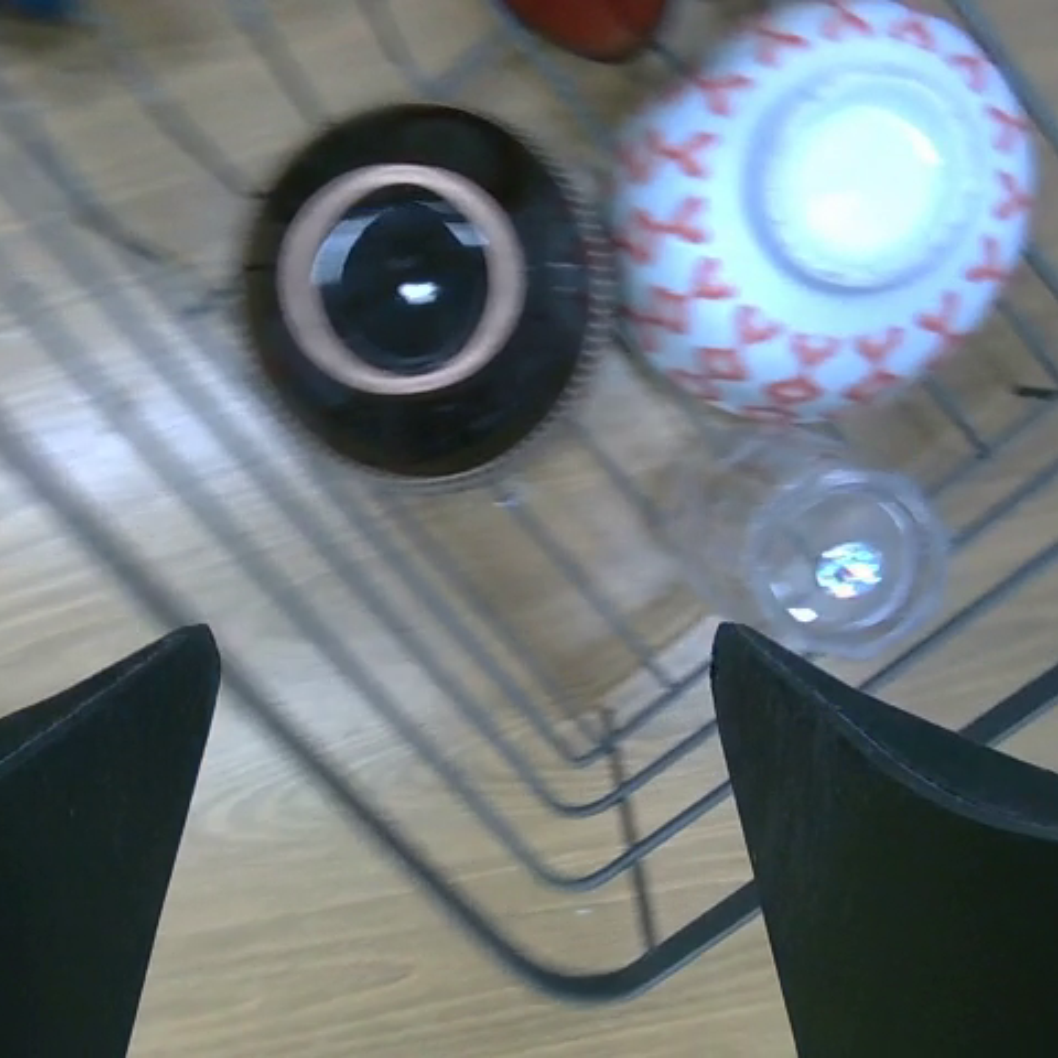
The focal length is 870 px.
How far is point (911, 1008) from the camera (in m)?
0.079
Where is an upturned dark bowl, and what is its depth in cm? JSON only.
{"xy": [417, 287], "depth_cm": 20.4}
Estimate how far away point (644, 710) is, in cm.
30.9
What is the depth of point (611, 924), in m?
0.324
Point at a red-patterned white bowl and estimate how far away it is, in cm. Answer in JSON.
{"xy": [821, 210], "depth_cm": 20.1}
